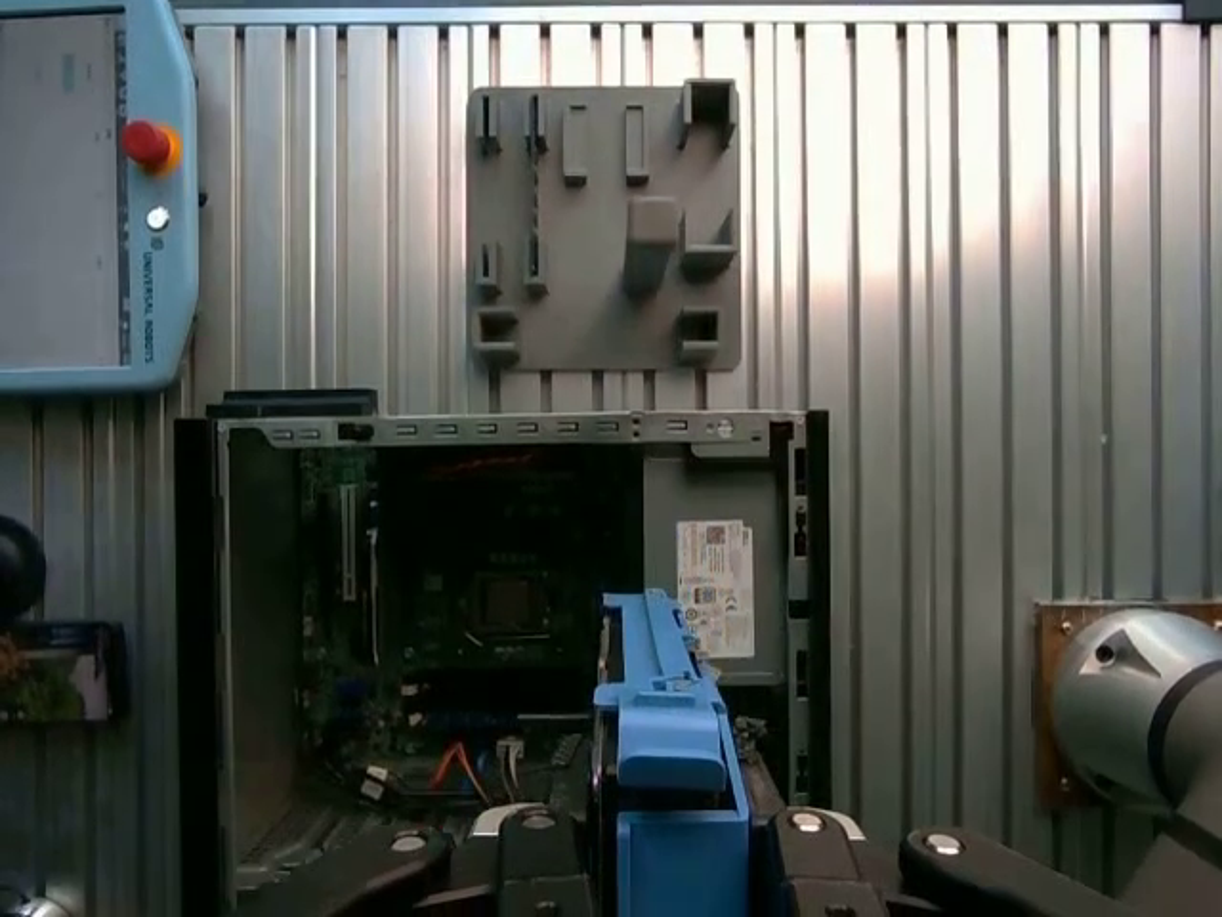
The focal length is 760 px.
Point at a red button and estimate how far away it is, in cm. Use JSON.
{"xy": [146, 144], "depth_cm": 52.3}
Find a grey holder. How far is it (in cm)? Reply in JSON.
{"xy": [604, 266], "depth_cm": 57.5}
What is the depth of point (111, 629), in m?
0.57
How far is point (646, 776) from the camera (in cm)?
12.1
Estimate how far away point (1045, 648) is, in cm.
57.7
